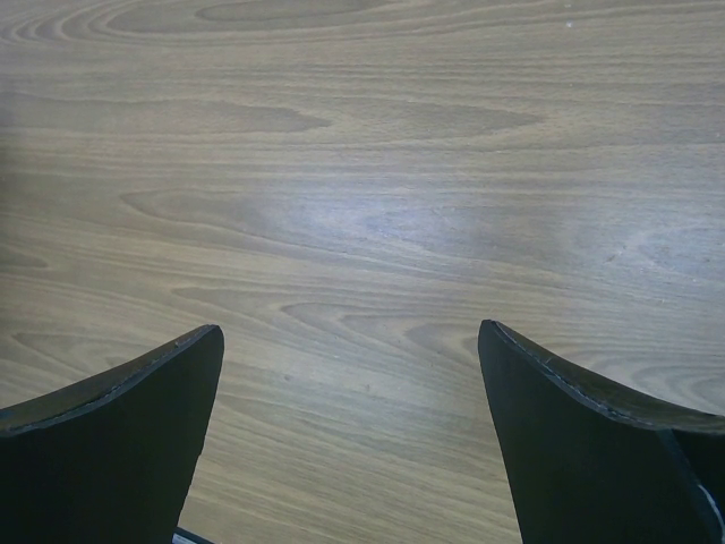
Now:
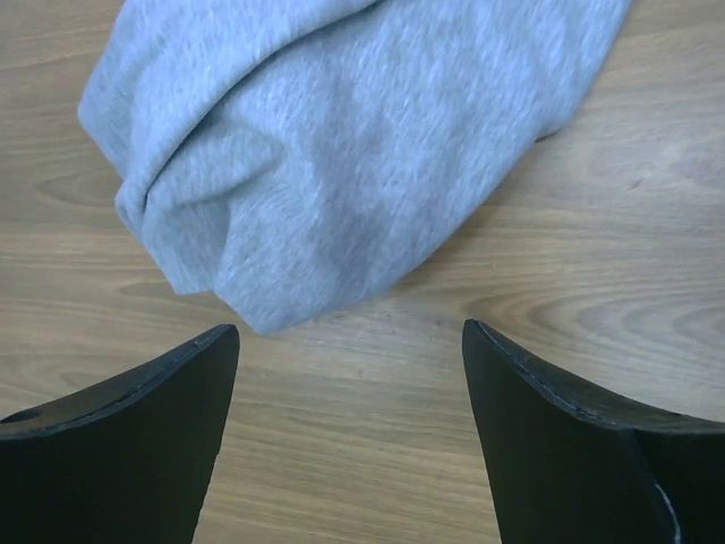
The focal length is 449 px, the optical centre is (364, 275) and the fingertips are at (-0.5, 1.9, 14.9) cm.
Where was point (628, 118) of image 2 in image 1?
[607, 206]
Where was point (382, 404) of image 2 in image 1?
[383, 416]
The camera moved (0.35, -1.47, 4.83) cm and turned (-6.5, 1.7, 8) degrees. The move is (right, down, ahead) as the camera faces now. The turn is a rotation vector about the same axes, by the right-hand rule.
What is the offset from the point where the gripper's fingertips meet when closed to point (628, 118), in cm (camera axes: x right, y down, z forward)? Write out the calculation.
Same point in image 1: (607, 206)
Lens distortion: small
Corrected for the turn = (607, 206) rotated by (6.5, -1.7, -8) degrees = (581, 121)
Parallax in x = 581 - 628 = -47 px
Pixels from centre = 581 - 364 = 217 px
Depth = (focal length · move right - pixels from centre · move ahead) / parallax = (449 · 0.35 - 217 · 4.83) / (-47) = (157.15 - 1048.11) / (-47) = -890.96 / (-47) = 19.0 cm
Right of the camera = (x - centre x) · depth / focal length = (628 - 364) · 19.0 / 449 = 11.2 cm
Down from the camera = (y - centre y) · depth / focal length = (118 - 275) · 19.0 / 449 = -6.6 cm
From the fingertips = (right, down, depth) - fingertips = (11.2, -6.6, 19.0) - (-0.5, 1.9, 14.9) = (11.7, -8.5, 4.1) cm
Between the fingers? no
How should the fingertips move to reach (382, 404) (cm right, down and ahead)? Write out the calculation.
Same point in image 1: (383, 416)
Lens distortion: small
Corrected for the turn = (383, 416) rotated by (6.5, -1.7, -8) degrees = (385, 359)
Parallax in y = 359 - 404 = -45 px
Pixels from centre = 359 - 275 = 84 px
Depth = (focal length · move down - pixels from centre · move ahead) / parallax = (449 · (-1.47) - 84 · 4.83) / (-45) = (-660.03 - 405.72) / (-45) = -1065.75 / (-45) = 23.7 cm
Right of the camera = (x - centre x) · depth / focal length = (382 - 364) · 23.7 / 449 = 1.0 cm
Down from the camera = (y - centre y) · depth / focal length = (404 - 275) · 23.7 / 449 = 6.8 cm
From the fingertips = (right, down, depth) - fingertips = (1.0, 6.8, 23.7) - (-0.5, 1.9, 14.9) = (1.5, 4.9, 8.8) cm
Between the fingers? no
